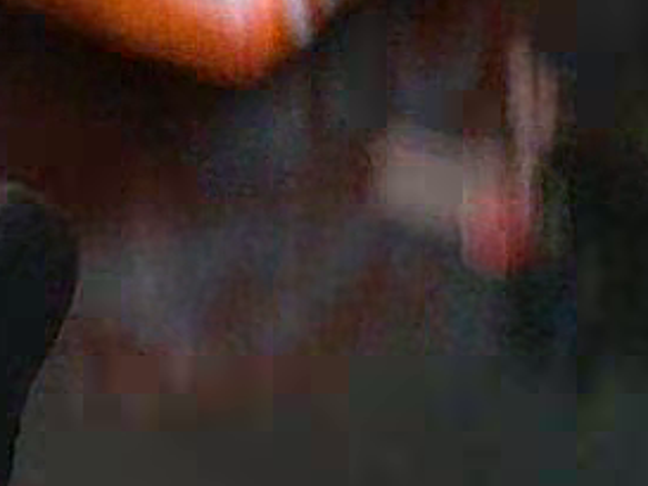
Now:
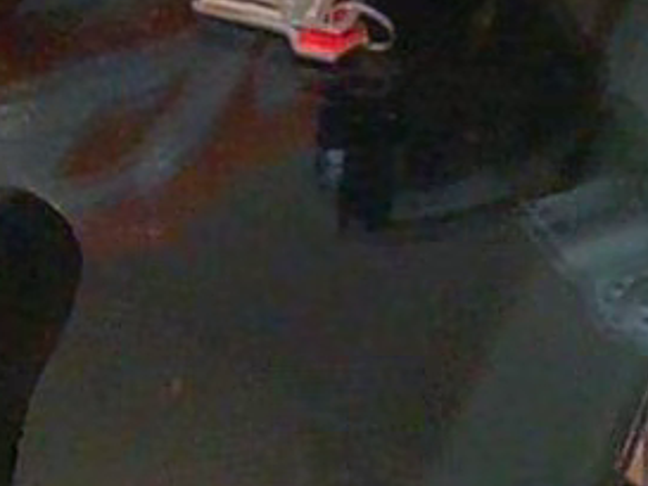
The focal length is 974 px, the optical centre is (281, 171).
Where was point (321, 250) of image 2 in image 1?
[477, 434]
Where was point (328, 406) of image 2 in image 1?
out of view
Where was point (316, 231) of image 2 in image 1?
[474, 414]
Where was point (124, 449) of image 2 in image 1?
out of view
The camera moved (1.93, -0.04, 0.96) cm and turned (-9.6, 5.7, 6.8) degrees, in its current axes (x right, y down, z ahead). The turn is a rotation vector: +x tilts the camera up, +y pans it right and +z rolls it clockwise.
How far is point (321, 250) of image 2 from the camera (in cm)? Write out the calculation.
Same point in image 1: (477, 434)
Lens distortion: small
Corrected for the turn = (477, 434) rotated by (9.6, -5.7, -6.8) degrees = (393, 244)
Parallax in x = 393 − 321 = 72 px
Pixels from centre = 393 − 281 = 112 px
Depth = (focal length × move right − pixels from centre × move ahead) / parallax = (974 × 1.93 − 112 × 0.96) / 72 = (1879.82 − 107.52) / 72 = 1772.3 / 72 = 24.6 cm
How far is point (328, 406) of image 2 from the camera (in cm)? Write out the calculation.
Same point in image 1: out of view, so can't triangulate
Depth by eye ≈ 22.8 cm
